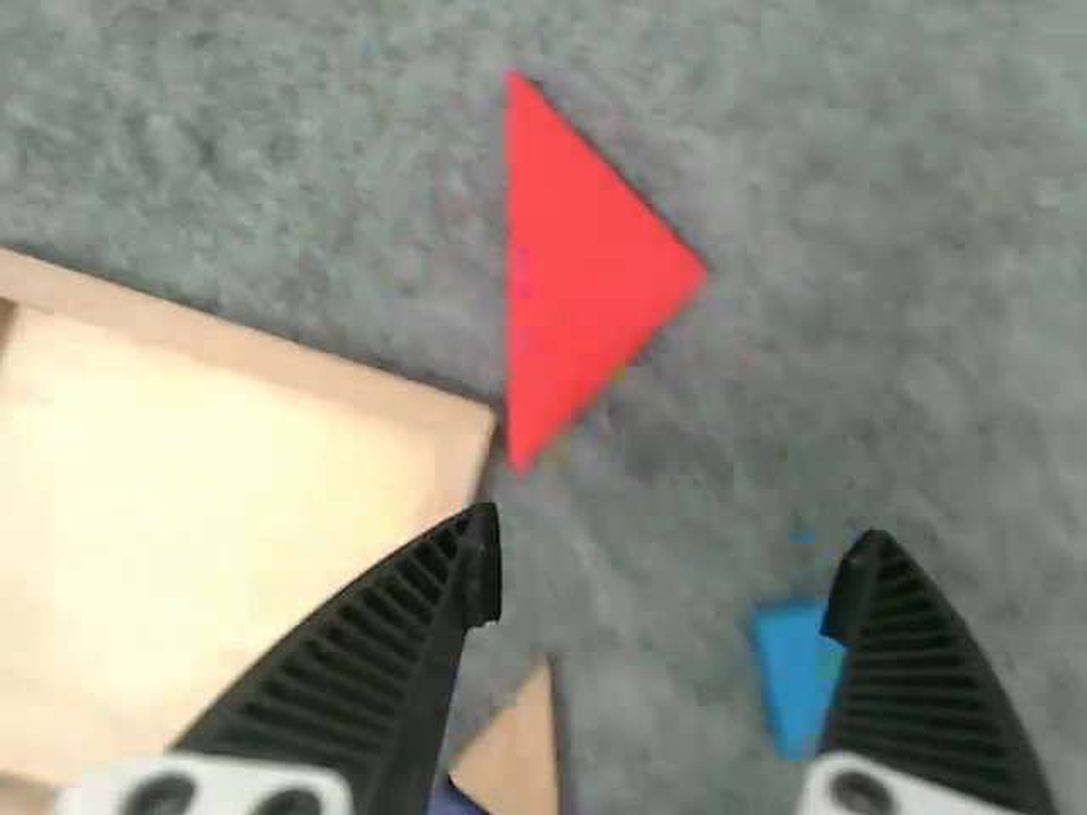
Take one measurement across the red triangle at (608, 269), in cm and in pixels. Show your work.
Real size ≈ 5.2 cm
Endpoints: (505, 269), (705, 269)
Size in the image = 705 - 505 = 200 px
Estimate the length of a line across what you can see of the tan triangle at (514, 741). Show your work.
Real size ≈ 2.1 cm
Endpoints: (467, 744), (554, 739)
Size in the image = sqrt((554 - 467)^2 + (744 - 739)^2) = 87 px
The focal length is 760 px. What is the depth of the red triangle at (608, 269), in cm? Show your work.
Depth = focal length * real size / size in the image = 760 * 5.2 / 200 = 19.8 cm
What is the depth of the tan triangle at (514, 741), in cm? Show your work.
Depth = focal length * real size / size in the image = 760 * 2.1 / 87 = 18.3 cm
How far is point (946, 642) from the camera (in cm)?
9.5
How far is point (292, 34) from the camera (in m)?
0.190
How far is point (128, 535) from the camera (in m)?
0.175
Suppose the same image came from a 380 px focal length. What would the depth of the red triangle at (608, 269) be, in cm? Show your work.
Depth = focal length * real size / size in the image = 380 * 5.2 / 200 = 9.9 cm
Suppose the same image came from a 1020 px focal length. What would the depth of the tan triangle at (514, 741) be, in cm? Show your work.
Depth = focal length * real size / size in the image = 1020 * 2.1 / 87 = 24.6 cm
